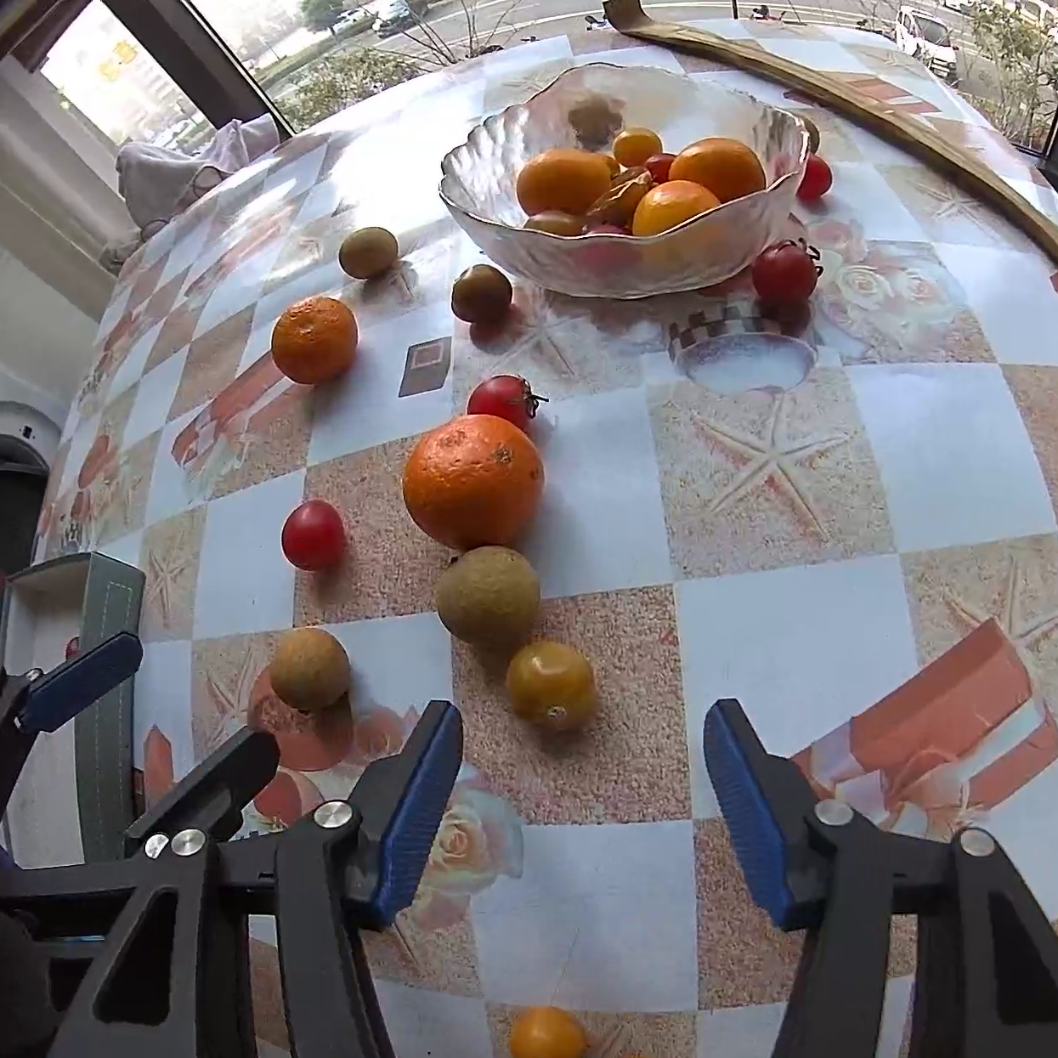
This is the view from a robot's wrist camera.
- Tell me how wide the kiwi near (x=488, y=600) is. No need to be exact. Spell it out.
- twenty-seven millimetres
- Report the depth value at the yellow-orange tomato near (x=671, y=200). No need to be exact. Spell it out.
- one hundred thirty-one millimetres
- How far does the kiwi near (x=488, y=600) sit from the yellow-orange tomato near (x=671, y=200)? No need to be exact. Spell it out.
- one hundred thirty-five millimetres
